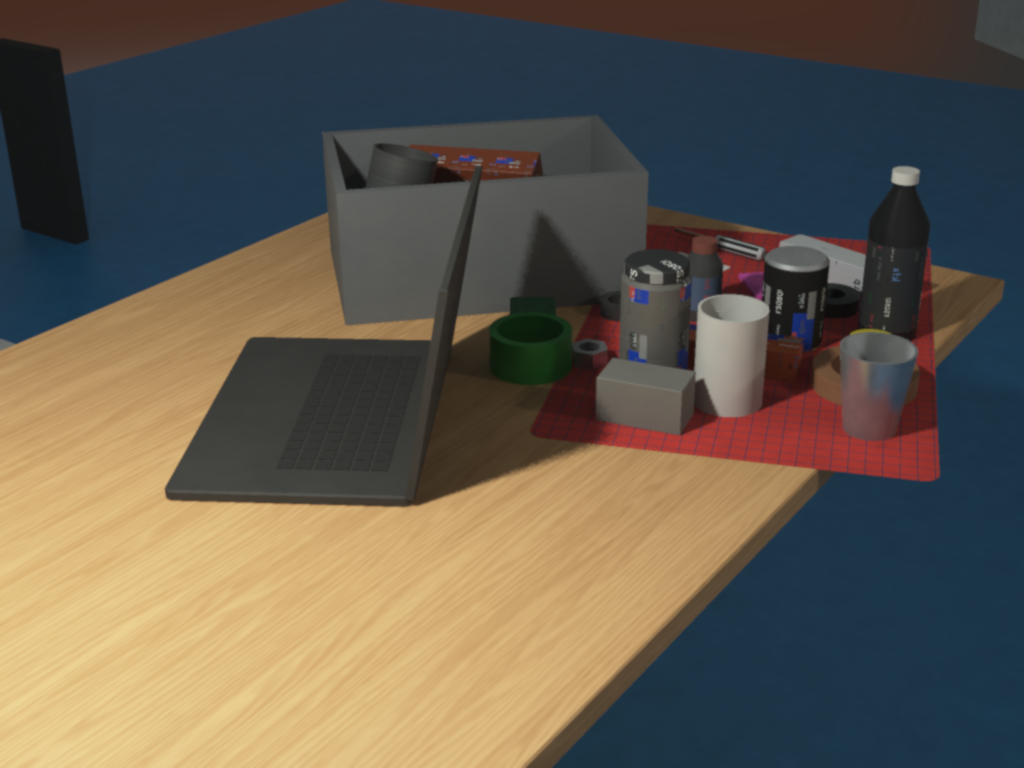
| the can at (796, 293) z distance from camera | 1.60 m |
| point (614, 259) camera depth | 1.75 m |
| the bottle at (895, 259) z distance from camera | 1.61 m |
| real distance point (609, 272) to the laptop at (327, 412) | 0.45 m |
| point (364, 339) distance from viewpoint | 1.66 m |
